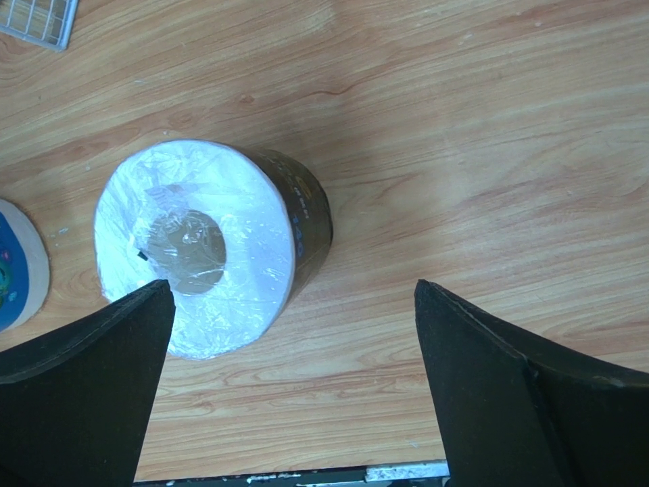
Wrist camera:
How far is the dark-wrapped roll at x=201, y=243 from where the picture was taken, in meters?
0.184 m

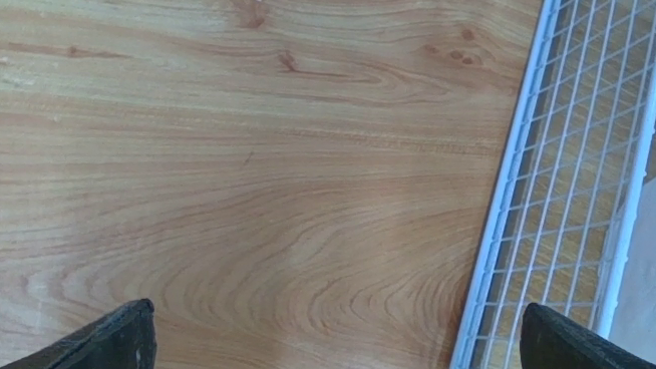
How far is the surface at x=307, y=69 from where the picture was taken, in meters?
0.256 m

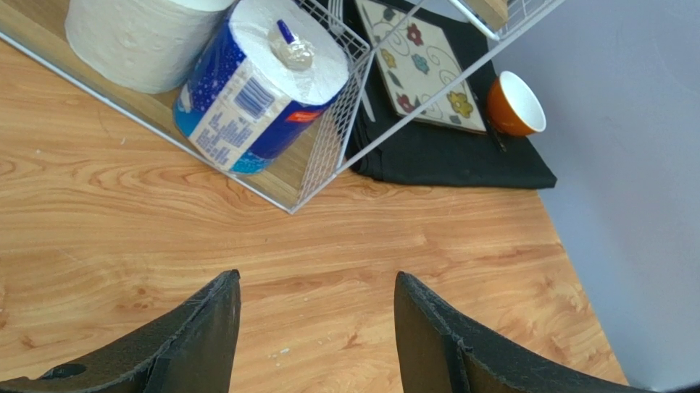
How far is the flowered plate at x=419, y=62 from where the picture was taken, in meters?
0.733 m

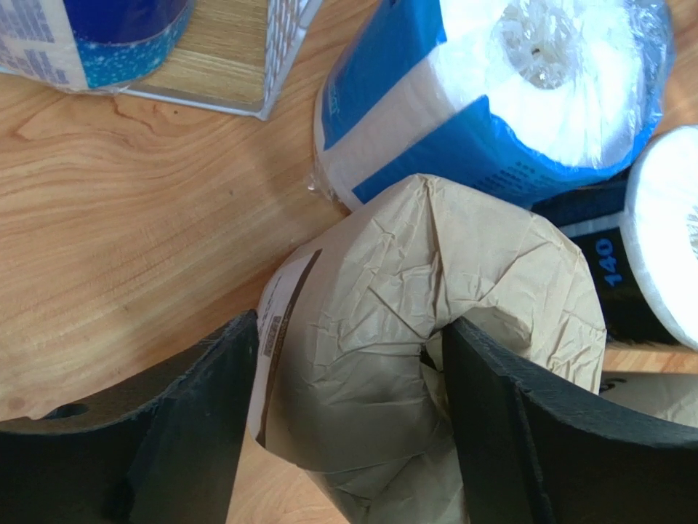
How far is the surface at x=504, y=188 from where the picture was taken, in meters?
0.167 m

